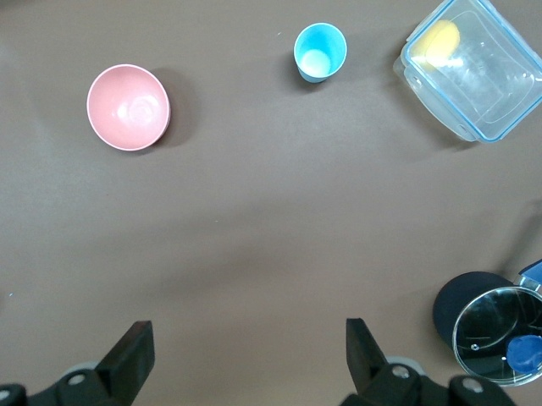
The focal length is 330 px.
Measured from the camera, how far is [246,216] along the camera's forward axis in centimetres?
59.5

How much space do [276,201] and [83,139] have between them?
1.203 ft

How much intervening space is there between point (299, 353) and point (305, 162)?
1.202 feet

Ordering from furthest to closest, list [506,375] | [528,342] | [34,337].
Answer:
[34,337] → [506,375] → [528,342]

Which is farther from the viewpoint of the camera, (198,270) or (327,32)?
(198,270)

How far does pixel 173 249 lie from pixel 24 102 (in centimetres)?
37.2

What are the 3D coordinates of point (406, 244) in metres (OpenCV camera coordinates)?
(0.242, 0.073, 0.590)

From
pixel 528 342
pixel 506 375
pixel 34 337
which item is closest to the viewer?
pixel 528 342

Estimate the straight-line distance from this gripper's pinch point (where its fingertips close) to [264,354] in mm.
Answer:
524

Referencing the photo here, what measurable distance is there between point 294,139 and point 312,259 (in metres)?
0.220

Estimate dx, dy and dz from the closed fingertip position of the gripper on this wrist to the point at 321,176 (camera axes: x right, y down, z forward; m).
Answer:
(0.096, -0.109, 0.416)

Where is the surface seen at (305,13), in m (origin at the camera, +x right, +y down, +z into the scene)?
(0.054, -0.318, 0.542)

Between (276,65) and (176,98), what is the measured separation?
182 mm

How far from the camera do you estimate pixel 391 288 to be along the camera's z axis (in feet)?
1.980

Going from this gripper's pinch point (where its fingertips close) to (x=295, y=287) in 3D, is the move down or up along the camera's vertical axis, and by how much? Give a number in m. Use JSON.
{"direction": "down", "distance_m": 0.095}

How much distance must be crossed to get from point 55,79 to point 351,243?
60.4 cm

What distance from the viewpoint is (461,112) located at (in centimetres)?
48.3

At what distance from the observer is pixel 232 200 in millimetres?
592

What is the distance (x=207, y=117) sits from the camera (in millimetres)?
573

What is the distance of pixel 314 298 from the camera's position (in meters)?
0.612

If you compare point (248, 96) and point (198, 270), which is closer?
point (248, 96)

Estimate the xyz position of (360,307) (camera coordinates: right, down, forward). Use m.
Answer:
(0.163, 0.193, 0.611)

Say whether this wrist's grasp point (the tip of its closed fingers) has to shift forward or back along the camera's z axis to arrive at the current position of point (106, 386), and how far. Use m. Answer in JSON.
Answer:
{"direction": "back", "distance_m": 0.055}

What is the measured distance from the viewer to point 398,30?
0.540 metres

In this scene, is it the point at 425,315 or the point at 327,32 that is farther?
the point at 425,315

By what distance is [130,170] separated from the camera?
1.943ft

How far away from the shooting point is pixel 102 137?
546mm
